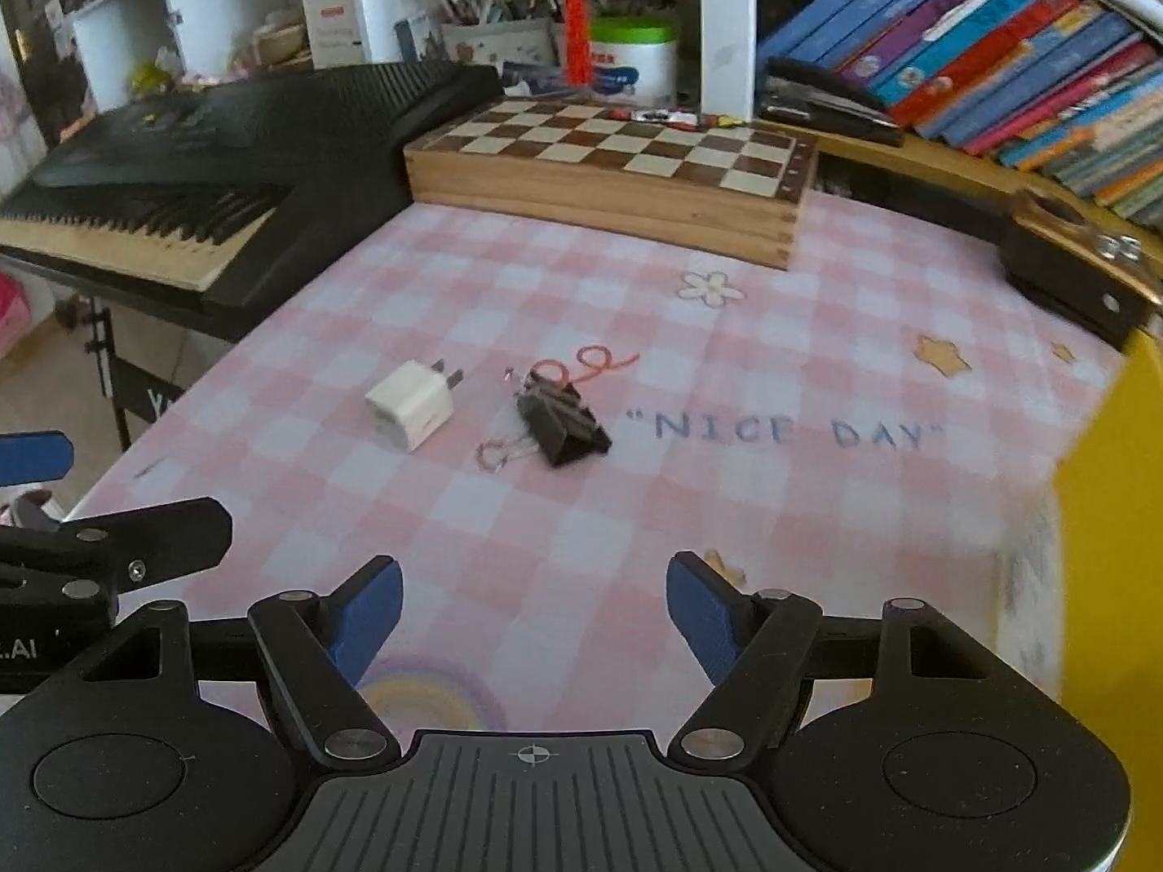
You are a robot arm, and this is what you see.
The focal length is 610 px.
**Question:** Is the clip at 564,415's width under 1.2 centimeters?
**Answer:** No

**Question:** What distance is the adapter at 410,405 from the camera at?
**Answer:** 25.2 centimeters

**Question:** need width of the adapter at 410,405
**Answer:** 3.3 centimeters

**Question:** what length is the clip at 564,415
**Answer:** 4.4 centimeters

